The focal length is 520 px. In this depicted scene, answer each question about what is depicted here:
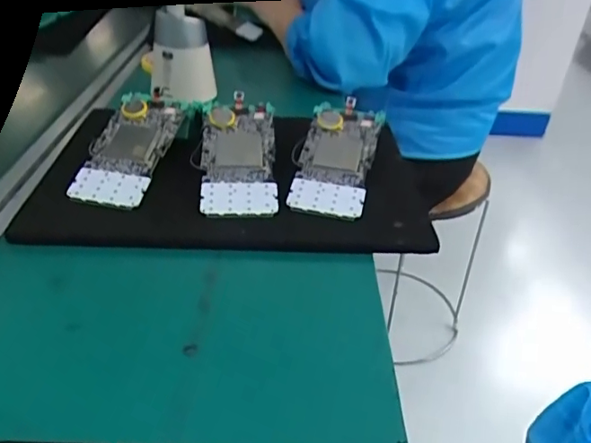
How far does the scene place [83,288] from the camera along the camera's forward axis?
0.370 meters

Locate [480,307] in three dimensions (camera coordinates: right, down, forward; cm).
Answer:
(54.2, 25.1, 151.2)

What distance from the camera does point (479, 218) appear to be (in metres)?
1.248

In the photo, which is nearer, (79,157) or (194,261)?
(194,261)

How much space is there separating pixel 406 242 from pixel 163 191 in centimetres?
21.1

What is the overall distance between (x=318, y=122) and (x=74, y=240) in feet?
0.817

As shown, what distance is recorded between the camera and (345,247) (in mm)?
418

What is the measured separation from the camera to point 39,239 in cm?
40.1

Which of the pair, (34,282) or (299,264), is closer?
(34,282)

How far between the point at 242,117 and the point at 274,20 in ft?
1.334

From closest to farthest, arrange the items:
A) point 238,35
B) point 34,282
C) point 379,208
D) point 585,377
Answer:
point 34,282 → point 379,208 → point 238,35 → point 585,377

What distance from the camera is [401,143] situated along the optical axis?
975 millimetres

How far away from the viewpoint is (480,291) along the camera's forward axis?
4.860 ft

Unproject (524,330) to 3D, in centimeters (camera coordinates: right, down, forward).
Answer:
(75.8, 36.2, 171.4)

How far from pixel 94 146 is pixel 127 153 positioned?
0.041 meters

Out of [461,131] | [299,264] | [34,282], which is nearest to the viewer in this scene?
[34,282]

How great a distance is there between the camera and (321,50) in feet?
2.260

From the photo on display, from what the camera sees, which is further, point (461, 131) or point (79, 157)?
point (461, 131)

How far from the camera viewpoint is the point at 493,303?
154.9cm

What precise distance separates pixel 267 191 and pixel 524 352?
61.30 inches

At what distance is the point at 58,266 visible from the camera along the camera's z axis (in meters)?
0.382

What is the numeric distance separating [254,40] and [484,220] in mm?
778

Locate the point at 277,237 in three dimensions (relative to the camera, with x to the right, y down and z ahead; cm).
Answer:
(-1.5, 1.3, 41.9)
